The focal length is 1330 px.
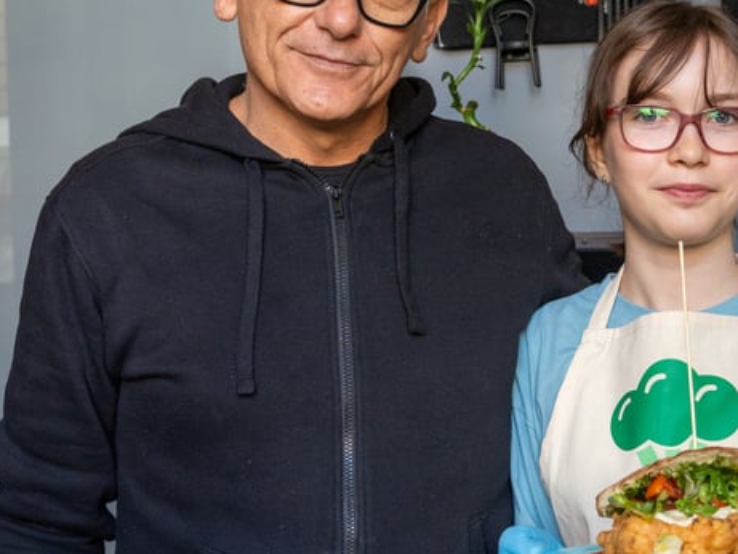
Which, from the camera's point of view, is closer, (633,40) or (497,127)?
(633,40)

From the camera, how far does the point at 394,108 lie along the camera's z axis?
5.49 feet

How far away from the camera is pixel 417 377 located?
150cm

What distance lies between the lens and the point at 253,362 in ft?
4.88

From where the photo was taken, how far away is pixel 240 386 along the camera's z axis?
1.47 meters

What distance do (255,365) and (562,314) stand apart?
37cm

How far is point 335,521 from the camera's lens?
4.74 feet

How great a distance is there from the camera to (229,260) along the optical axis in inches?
60.4

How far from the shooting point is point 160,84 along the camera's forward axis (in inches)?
114

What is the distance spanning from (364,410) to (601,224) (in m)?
1.26

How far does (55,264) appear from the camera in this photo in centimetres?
152

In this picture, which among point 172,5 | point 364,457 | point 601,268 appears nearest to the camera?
point 364,457

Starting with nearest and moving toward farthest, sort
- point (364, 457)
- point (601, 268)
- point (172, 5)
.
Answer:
1. point (364, 457)
2. point (601, 268)
3. point (172, 5)

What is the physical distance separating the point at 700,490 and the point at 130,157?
2.48 ft

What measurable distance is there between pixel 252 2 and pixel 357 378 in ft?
1.45

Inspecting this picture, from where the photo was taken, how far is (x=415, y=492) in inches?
57.7

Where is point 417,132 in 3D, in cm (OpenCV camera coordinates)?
(6, -18, 167)

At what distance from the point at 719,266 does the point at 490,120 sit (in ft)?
4.06

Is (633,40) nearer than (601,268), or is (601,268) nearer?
(633,40)

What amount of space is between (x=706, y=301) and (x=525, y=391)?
0.23 meters

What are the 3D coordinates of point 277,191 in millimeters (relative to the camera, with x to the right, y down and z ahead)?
(-105, -99, 1547)

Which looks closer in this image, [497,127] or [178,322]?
[178,322]

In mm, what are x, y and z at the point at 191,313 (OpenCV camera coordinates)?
(-198, 40, 1514)
